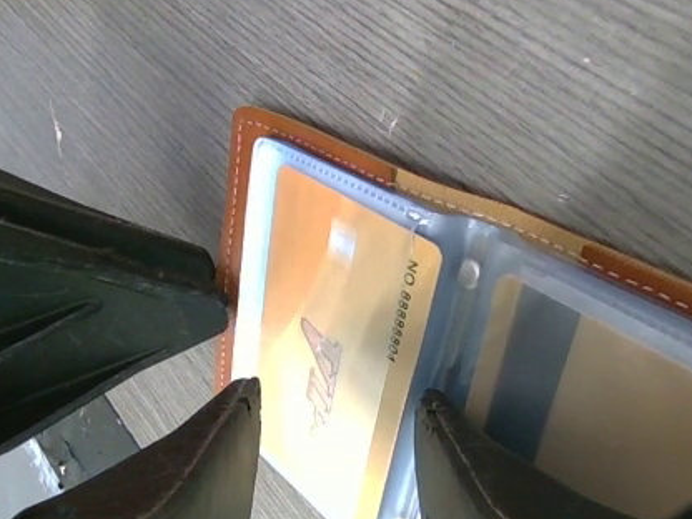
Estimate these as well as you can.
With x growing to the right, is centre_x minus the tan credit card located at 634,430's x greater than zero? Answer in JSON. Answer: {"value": "no"}
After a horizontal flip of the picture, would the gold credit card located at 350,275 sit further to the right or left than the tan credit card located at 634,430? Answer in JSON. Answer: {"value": "right"}
